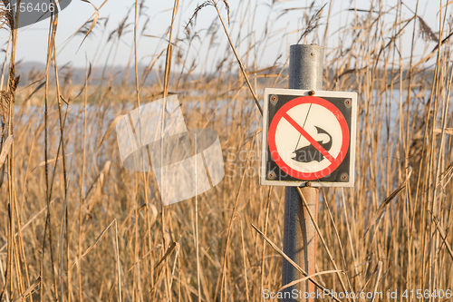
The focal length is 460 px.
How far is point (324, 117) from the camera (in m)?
0.91
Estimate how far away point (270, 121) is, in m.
0.90
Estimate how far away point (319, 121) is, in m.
0.91
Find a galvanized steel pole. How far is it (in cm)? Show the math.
Location: (293, 200)
Edge pixels: (296, 300), (307, 46)
Size in pixels = √((307 - 296)² + (300 - 46)²) = 254 px
Real size ≈ 50.0 cm
Distance = focal length × real size / size in pixels = 460 × 50.0 / 254 = 90.6 cm
